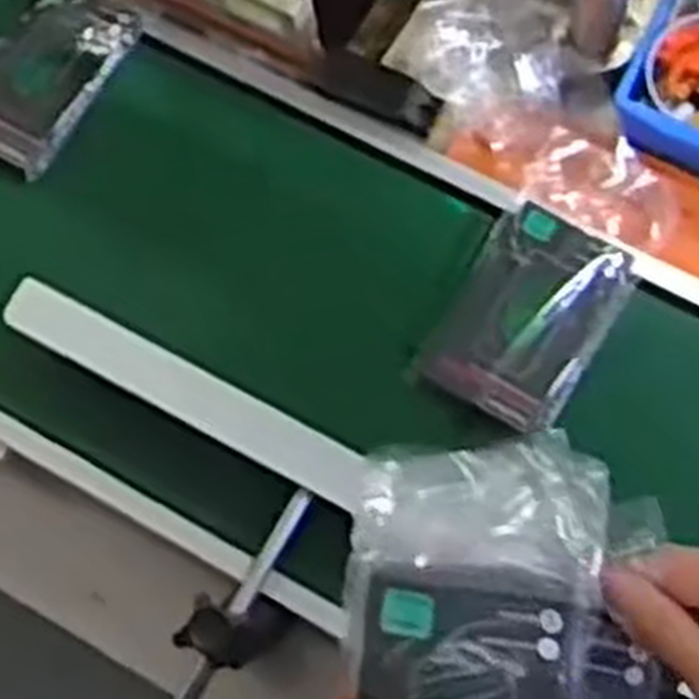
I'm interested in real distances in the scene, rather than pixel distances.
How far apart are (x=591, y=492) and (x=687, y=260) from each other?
412 mm

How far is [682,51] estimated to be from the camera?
87.7 cm

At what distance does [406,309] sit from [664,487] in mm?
188

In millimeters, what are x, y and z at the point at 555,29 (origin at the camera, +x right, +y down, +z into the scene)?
(147, -229, 915)

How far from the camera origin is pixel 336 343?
0.812 metres

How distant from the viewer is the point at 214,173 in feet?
2.792

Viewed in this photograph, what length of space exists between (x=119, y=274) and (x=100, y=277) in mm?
13

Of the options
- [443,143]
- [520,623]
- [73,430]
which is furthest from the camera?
[443,143]

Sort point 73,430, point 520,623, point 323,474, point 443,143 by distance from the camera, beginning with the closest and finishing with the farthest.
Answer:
1. point 520,623
2. point 323,474
3. point 73,430
4. point 443,143

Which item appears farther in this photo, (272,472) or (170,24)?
(170,24)

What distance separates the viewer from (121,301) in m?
0.840

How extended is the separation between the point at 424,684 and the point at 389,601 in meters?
0.032

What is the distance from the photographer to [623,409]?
2.552 ft

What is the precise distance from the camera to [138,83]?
86.2 centimetres

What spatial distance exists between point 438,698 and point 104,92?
51.6cm

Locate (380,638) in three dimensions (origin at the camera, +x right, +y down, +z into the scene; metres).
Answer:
(0.012, 0.106, 0.489)

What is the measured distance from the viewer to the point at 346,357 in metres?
0.808

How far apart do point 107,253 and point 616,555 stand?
0.447 meters

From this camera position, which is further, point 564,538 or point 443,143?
point 443,143

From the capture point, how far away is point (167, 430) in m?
0.767

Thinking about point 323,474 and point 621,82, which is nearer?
point 323,474

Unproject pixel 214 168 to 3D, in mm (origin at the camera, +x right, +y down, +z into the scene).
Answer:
(-88, -118, 851)

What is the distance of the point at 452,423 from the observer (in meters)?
0.757
